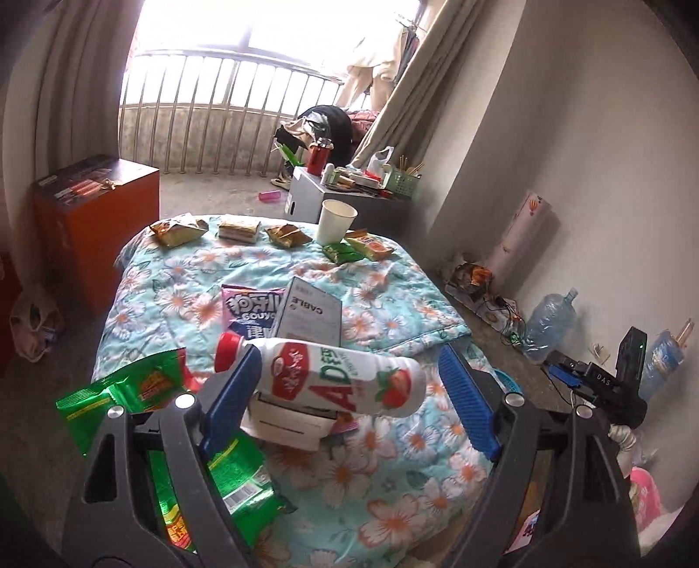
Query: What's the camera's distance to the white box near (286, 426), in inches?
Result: 9.1 in
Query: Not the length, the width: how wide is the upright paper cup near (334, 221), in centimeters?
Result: 6.3 cm
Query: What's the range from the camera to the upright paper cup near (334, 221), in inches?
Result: 20.1 in
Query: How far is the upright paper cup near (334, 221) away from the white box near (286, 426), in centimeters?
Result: 38.1 cm
